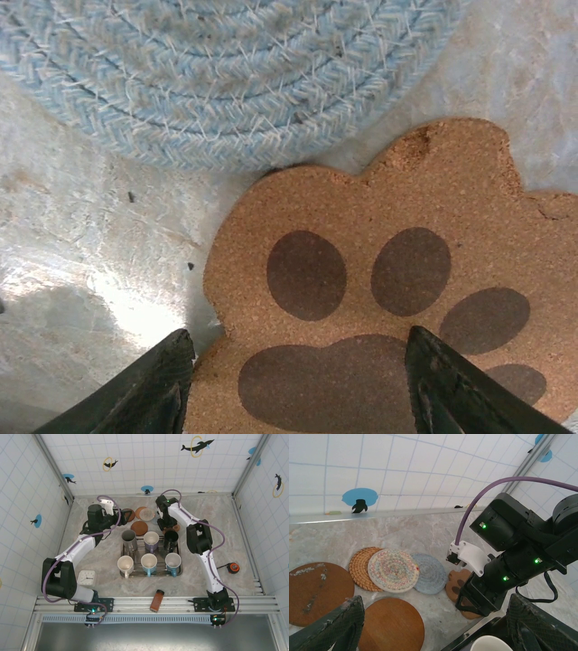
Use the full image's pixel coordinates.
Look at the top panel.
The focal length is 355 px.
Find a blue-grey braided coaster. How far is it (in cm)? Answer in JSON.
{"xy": [243, 72], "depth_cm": 7.3}
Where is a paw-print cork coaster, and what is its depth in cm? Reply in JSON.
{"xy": [379, 298], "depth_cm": 9.1}
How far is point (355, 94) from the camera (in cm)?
7.5
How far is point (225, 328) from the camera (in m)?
0.09
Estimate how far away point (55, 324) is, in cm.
9.6
